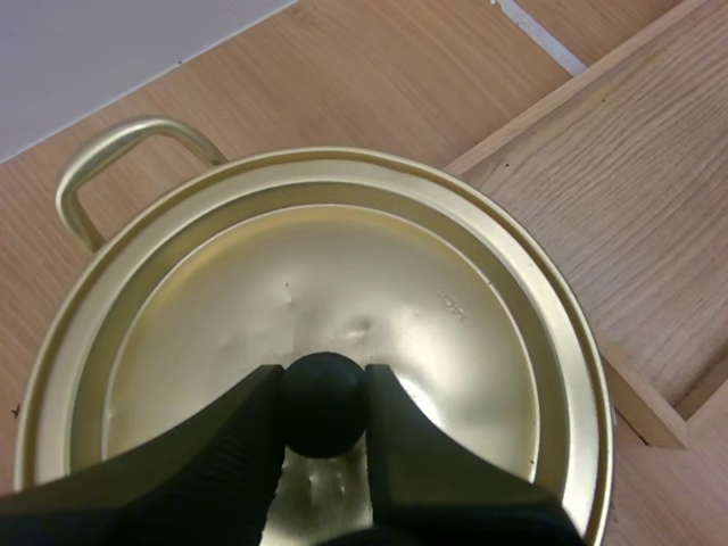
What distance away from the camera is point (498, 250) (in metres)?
0.151

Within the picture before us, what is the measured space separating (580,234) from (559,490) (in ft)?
0.451

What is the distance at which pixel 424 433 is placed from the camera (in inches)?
3.13

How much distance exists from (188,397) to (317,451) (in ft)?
0.152

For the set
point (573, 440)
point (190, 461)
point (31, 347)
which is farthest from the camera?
point (31, 347)

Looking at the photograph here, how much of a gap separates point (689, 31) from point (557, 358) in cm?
25.8

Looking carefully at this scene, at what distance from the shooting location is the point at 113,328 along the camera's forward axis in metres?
0.135

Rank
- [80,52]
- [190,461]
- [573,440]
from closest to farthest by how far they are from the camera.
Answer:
1. [190,461]
2. [573,440]
3. [80,52]

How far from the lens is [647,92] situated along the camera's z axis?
10.02 inches

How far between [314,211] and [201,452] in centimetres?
9.3

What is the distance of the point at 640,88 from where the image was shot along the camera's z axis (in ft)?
0.837

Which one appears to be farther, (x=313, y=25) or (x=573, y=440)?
(x=313, y=25)

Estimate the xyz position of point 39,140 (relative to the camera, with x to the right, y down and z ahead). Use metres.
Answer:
(-0.174, -0.069, 0.229)

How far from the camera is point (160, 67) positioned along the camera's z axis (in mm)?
245

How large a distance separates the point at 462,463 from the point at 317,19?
0.273m

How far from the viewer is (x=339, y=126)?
0.244 m

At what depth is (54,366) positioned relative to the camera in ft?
0.423

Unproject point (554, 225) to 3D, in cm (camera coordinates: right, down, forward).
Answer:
(9.3, -2.4, 22.6)

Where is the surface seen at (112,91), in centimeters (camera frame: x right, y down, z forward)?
(-14.2, -9.8, 23.8)

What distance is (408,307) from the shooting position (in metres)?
0.142

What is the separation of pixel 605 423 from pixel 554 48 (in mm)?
233

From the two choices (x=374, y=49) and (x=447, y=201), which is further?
(x=374, y=49)

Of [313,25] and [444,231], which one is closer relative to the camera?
[444,231]
